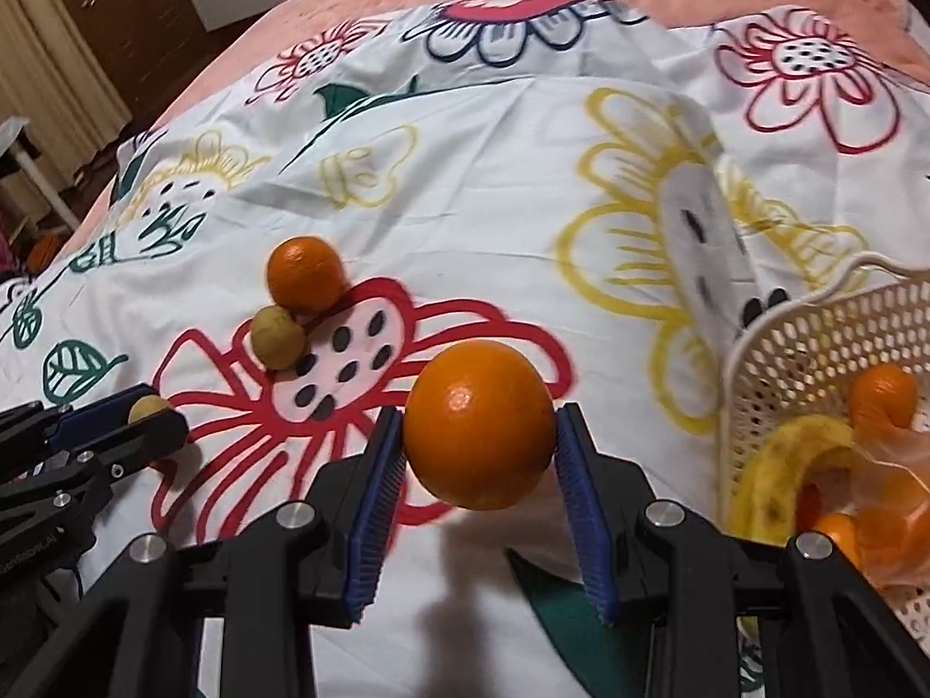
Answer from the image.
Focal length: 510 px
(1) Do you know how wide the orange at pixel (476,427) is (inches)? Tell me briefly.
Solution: roughly 1.4 inches
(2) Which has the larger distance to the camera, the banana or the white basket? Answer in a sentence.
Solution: The white basket is the farther one.
